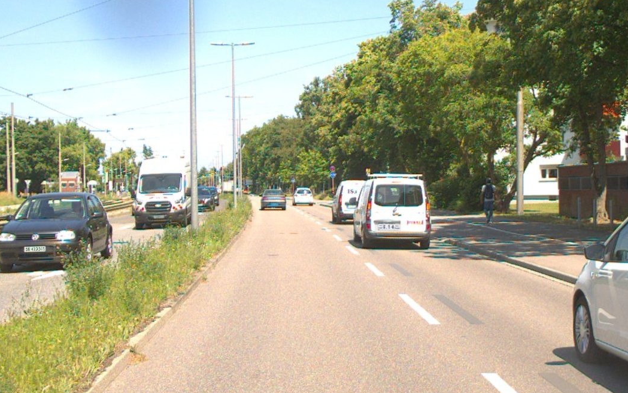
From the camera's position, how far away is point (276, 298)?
1353 centimetres

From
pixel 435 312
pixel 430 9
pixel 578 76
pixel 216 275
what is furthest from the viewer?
pixel 430 9

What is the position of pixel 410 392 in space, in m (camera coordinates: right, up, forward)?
(0.74, -1.42, 7.39)

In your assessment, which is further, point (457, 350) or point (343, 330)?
point (343, 330)

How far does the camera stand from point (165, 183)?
131ft

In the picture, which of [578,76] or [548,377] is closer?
[548,377]

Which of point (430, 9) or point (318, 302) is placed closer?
point (318, 302)

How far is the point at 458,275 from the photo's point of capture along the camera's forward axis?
1730cm

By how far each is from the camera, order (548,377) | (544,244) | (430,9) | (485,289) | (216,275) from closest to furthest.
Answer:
(548,377)
(485,289)
(216,275)
(544,244)
(430,9)

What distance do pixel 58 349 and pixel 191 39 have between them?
15875mm

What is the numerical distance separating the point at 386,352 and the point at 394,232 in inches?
584

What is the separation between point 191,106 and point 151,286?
12051 millimetres

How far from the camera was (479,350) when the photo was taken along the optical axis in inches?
363

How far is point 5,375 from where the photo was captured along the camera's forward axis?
24.0 ft

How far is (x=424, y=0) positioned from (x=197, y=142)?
149 feet

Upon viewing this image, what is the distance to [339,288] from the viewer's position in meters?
15.0

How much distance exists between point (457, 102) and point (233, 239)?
21022mm

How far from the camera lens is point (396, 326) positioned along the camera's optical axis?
1083cm

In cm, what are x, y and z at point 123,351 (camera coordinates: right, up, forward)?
(-169, -131, 859)

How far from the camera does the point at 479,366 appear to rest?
8416mm

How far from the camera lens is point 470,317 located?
37.7ft

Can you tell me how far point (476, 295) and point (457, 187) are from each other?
143ft

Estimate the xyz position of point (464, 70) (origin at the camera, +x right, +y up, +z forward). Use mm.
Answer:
(7065, 5617, 45171)
